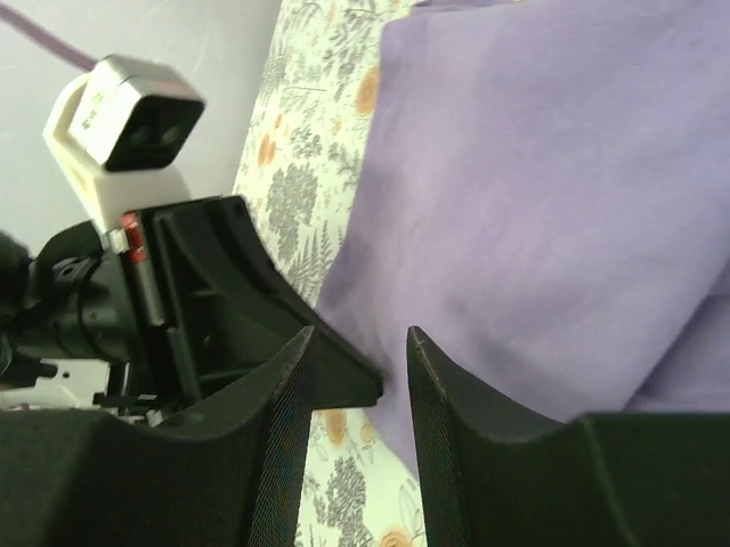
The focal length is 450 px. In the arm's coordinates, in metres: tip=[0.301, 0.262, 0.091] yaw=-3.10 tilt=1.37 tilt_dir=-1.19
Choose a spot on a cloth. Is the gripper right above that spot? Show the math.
Cloth: at (541, 219)
Going straight down, the gripper lands at: (472, 348)
Error right in the picture ≈ 0.037 m
Error up in the picture ≈ 0.041 m
Picture right, in the arm's axes = (cos(yaw), sin(yaw)) = (cos(-3.10), sin(-3.10)) = (-0.999, -0.042)
Picture up, in the arm's axes = (-sin(yaw), cos(yaw)) = (0.042, -0.999)
Move = error right · picture right + error up · picture up = 0.037 · (-0.999, -0.042) + 0.041 · (0.042, -0.999) = (-0.035, -0.043) m
Target = tip + move = (0.301, 0.262) + (-0.035, -0.043) = (0.266, 0.219) m
Length of the move = √((-0.035)² + (-0.043)²) = 0.055 m
Lined up (within 0.02 m)? 0.055 ≥ 0.02, so no
